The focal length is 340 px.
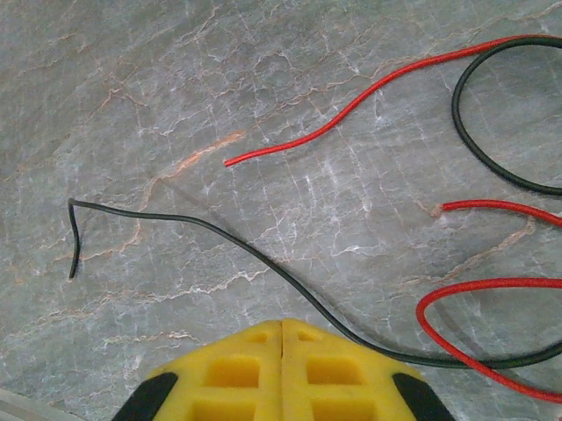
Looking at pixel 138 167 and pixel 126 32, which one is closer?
pixel 138 167

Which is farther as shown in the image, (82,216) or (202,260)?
(82,216)

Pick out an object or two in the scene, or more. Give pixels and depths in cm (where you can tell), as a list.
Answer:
- cables [264,152]
- bench [175,88]: 24.1 cm

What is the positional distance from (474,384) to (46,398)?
287mm

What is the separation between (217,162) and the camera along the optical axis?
8.48 inches

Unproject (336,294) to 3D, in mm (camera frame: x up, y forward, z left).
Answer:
(-43, 172, -26)

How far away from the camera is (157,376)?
0.063 metres

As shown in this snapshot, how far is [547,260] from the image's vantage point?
0.449 ft

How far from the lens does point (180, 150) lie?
23.0 cm

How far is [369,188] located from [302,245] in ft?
0.150

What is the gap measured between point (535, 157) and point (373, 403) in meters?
0.137

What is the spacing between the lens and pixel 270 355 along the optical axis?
0.231ft

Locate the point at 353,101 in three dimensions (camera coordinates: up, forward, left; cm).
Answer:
(5.6, 18.1, -3.6)

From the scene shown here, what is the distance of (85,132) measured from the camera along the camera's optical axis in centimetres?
27.8

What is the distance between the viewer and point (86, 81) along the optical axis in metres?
0.287

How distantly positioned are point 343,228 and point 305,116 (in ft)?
0.221

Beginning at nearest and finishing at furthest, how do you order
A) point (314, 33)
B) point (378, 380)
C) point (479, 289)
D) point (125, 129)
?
point (378, 380), point (479, 289), point (314, 33), point (125, 129)

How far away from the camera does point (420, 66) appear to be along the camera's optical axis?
16.9cm
